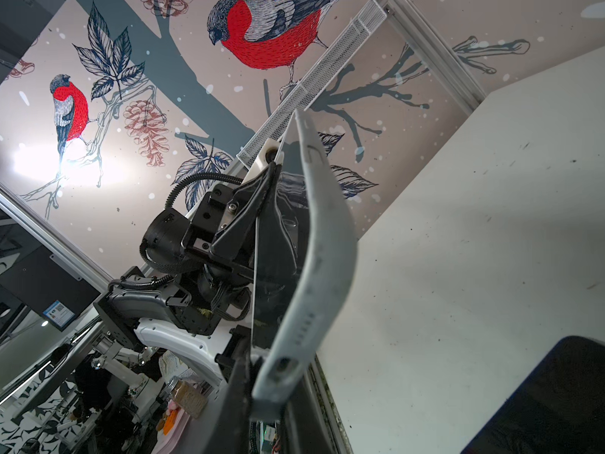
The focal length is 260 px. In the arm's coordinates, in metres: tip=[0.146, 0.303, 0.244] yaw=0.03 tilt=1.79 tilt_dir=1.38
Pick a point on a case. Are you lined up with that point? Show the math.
Case: at (320, 251)
Spot straight below the gripper: below the image
Error right in the image ~ 0.044 m
Error up in the image ~ -0.027 m (measured parallel to the ground, though from here the point appears above the landing spot)
Image right, in the arm's axes = (cos(yaw), sin(yaw)) = (cos(0.03), sin(0.03)) = (1.000, 0.030)
Image up, in the arm's axes = (-sin(yaw), cos(yaw)) = (-0.030, 1.000)
Move = error right * image right + error up * image up = 0.044 * (1.000, 0.030) + (-0.027) * (-0.030, 1.000) = (0.045, -0.026) m
New position = tip + move = (0.146, 0.303) + (0.045, -0.026) = (0.191, 0.277) m
Distance to move = sqrt(0.045**2 + (-0.026)**2) = 0.052 m
Lined up (within 0.02 m)? 0.052 >= 0.02, so no
